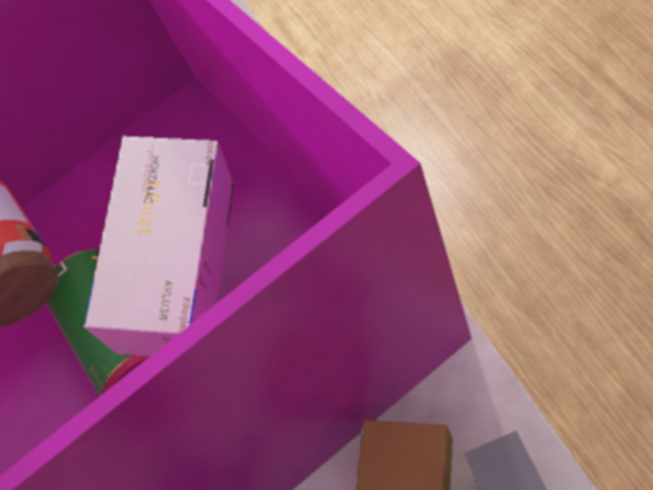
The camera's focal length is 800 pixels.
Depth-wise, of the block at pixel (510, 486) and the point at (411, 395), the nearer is the block at pixel (510, 486).
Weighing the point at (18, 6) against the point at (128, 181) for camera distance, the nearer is the point at (128, 181).
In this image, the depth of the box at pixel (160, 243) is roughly 51.8cm.
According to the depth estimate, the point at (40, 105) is 70.1cm from the camera.
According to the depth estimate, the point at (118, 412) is 37.7cm from the camera.
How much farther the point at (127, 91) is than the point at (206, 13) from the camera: 21.8cm.
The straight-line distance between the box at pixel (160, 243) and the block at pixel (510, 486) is 26.0cm.
